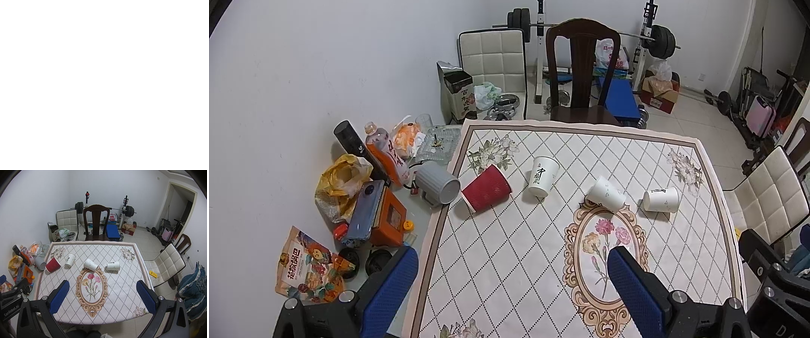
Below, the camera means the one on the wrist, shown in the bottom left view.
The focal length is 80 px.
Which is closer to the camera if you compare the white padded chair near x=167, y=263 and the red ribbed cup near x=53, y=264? the red ribbed cup
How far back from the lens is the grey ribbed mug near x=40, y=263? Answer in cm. 48.4 centimeters
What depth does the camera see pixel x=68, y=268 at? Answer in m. 0.577 meters
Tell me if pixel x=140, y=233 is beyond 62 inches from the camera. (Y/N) Y
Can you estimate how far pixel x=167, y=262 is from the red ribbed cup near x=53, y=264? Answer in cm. 132.6 centimeters
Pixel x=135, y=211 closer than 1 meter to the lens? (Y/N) N
